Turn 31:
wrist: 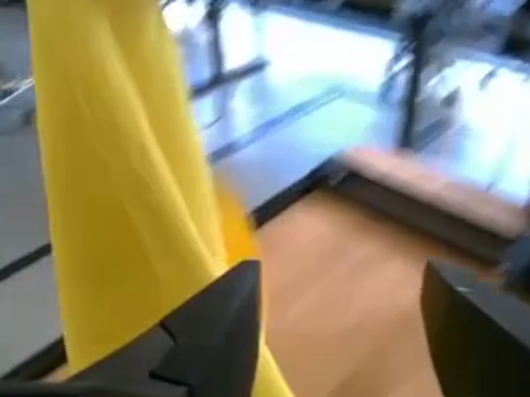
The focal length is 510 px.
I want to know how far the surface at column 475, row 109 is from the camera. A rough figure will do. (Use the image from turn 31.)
About 2.8 m
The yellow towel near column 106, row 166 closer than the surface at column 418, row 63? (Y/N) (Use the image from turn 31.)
Y
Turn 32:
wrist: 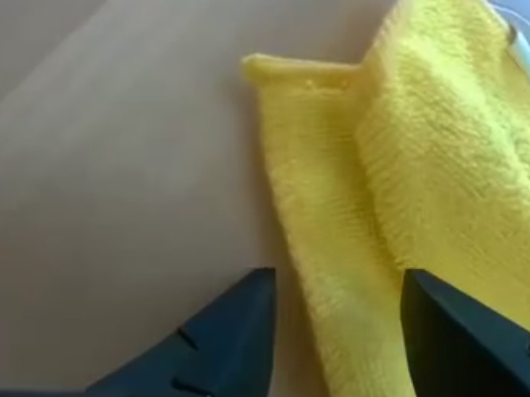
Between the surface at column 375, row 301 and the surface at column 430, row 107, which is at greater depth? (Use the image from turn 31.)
The surface at column 430, row 107
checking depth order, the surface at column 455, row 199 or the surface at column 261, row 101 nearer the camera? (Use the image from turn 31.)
The surface at column 455, row 199
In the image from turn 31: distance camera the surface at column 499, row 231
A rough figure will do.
About 0.7 m
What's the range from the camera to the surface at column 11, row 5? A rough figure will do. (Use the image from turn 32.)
About 0.1 m
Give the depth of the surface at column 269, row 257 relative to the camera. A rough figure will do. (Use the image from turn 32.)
About 0.1 m
